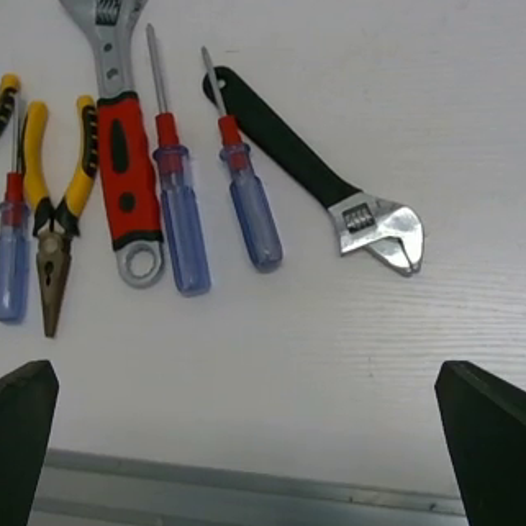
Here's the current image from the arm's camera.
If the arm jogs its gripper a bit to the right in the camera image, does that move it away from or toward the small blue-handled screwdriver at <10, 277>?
away from
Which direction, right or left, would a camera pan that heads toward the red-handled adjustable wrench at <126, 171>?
left
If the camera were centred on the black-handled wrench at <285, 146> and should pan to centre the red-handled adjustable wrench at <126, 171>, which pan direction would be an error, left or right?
right
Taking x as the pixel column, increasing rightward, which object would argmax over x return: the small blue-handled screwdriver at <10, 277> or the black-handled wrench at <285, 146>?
the black-handled wrench
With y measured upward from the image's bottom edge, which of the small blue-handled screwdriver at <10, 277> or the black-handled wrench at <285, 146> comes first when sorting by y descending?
the black-handled wrench
